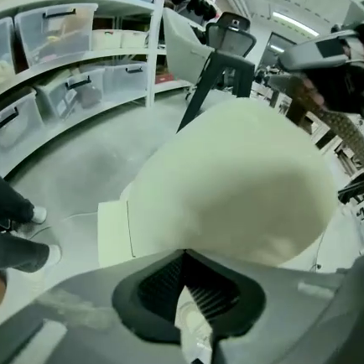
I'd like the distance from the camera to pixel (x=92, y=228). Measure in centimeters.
Approximately 49.2cm
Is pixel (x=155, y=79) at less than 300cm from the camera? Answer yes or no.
Yes
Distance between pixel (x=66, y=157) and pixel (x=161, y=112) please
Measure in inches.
Approximately 38.4in
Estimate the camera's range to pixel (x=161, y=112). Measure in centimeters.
Approximately 123.3cm
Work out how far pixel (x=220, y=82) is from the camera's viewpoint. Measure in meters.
Approximately 1.201m
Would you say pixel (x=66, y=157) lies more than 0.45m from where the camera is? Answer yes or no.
Yes
